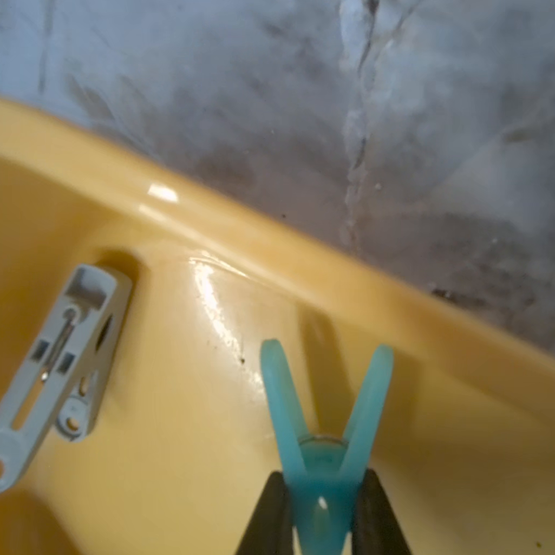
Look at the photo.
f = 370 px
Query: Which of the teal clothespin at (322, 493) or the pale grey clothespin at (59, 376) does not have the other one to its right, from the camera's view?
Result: the teal clothespin
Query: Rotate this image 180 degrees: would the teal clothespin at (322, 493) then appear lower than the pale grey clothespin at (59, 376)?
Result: no
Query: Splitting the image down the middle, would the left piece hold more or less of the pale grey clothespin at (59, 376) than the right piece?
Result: more
